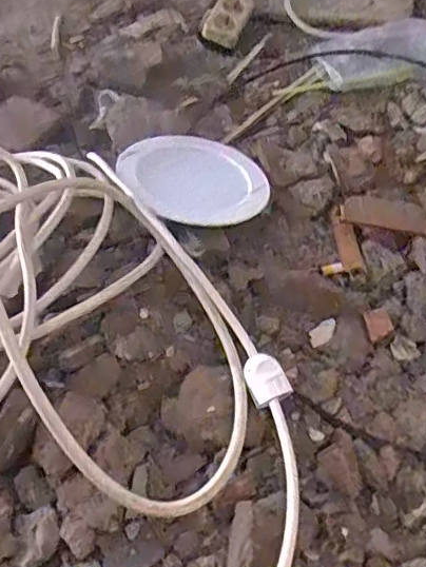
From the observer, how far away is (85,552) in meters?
0.474

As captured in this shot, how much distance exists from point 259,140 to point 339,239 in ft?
0.649

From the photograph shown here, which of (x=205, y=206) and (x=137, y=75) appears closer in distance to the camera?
(x=205, y=206)

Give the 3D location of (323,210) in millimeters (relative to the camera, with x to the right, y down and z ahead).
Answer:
(129, -86, 690)

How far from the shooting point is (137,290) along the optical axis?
2.012 ft

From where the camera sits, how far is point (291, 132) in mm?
783

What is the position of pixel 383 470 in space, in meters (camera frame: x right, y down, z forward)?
(0.144, 0.158, 0.513)

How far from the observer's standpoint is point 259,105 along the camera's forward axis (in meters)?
0.831

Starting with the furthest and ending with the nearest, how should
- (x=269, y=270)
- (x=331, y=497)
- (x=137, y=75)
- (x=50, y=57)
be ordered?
(x=50, y=57), (x=137, y=75), (x=269, y=270), (x=331, y=497)

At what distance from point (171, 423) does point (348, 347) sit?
0.194 meters

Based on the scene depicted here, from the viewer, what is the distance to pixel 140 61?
0.886 metres

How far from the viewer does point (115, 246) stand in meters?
0.695

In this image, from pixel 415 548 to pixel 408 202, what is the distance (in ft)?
1.247

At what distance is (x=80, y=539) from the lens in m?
0.475

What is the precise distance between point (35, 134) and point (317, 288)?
1.536 feet

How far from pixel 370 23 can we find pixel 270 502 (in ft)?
2.438

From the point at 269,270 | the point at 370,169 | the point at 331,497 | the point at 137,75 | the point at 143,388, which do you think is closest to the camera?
the point at 331,497

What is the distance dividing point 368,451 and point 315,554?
98mm

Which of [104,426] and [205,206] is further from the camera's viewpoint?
[205,206]

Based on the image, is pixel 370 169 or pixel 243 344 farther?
pixel 370 169

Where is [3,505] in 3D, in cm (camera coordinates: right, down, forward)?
(-17.5, 18.5, 50.0)

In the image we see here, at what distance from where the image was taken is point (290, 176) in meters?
0.725

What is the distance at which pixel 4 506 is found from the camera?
19.67 inches
